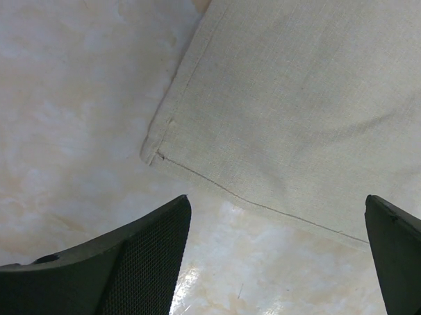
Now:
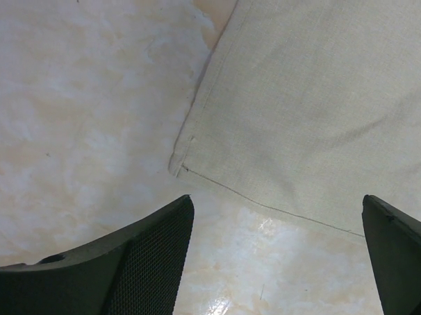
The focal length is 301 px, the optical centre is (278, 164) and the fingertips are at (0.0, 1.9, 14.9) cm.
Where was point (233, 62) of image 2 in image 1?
[227, 32]
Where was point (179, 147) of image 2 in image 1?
[154, 130]
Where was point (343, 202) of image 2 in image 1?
[337, 202]
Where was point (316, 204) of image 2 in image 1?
[308, 202]
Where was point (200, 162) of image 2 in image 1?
[179, 149]
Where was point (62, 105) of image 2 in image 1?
[1, 66]
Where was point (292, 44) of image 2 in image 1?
[300, 16]
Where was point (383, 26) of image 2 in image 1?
[407, 5]
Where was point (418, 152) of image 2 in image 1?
out of view
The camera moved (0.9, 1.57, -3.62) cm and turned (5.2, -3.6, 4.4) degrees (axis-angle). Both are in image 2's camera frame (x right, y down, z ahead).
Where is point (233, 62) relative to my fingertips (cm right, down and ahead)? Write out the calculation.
In image 1: (227, 32)
Lens distortion: small
Without the rotation = (227, 32) rotated by (-5.2, 3.6, -4.4) degrees = (239, 68)
Shift in x = 239 - 233 = 6 px, too small to triangulate
Depth ≈ 24.0 cm
Right of the camera = (x - centre x) * depth / focal length = (233 - 278) * 24.0 / 301 = -3.6 cm
Down from the camera = (y - centre y) * depth / focal length = (62 - 164) * 24.0 / 301 = -8.1 cm
From the fingertips = (right, down, depth) - fingertips = (-3.6, -8.1, 24.0) - (0.0, 1.9, 14.9) = (-3.6, -10.0, 9.1) cm
Between the fingers? no
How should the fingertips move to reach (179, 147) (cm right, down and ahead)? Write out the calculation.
In image 1: (154, 130)
Lens distortion: small
Without the rotation = (154, 130) rotated by (-5.2, 3.6, -4.4) degrees = (175, 167)
Shift in y = 167 - 147 = 20 px
Pixels from centre = 167 - 164 = 3 px
Depth = (focal length * move down - pixels from centre * move ahead) / shift = (301 * 1.57 - 3 * (-3.62)) / 20 = (472.57 - (-10.86)) / 20 = 483.43 / 20 = 24.2 cm
Right of the camera = (x - centre x) * depth / focal length = (179 - 278) * 24.2 / 301 = -8.0 cm
Down from the camera = (y - centre y) * depth / focal length = (147 - 164) * 24.2 / 301 = -1.4 cm
From the fingertips = (right, down, depth) - fingertips = (-8.0, -1.4, 24.2) - (0.0, 1.9, 14.9) = (-8.0, -3.3, 9.3) cm
Between the fingers? no
